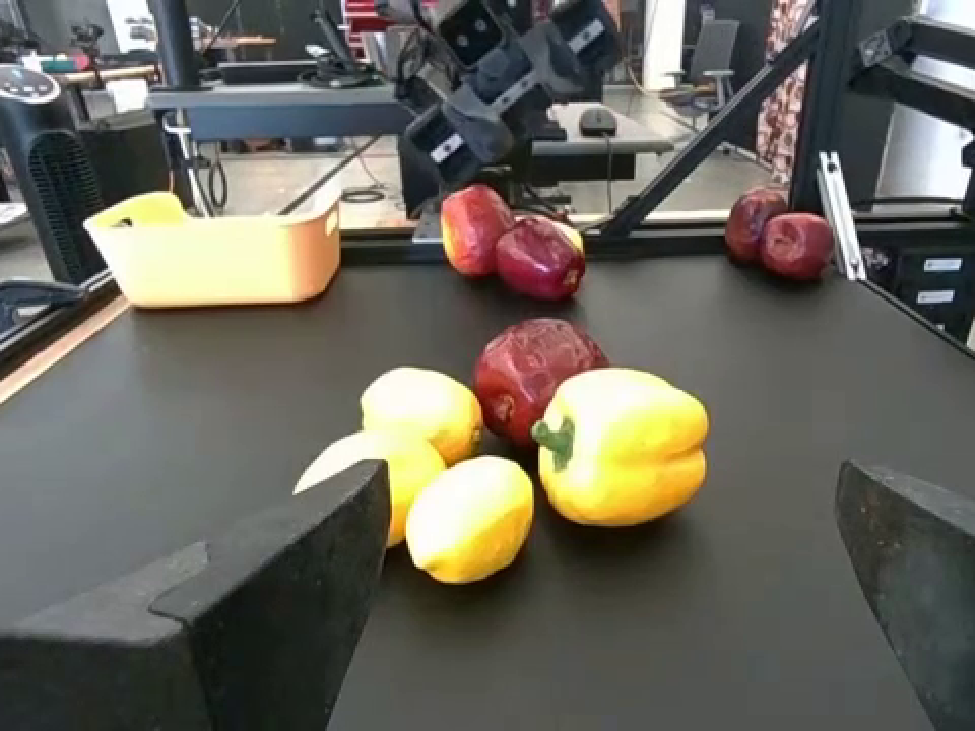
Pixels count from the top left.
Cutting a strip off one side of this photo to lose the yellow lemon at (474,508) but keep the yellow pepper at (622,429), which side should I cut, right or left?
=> left
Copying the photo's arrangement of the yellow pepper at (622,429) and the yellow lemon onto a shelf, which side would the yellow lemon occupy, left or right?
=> left
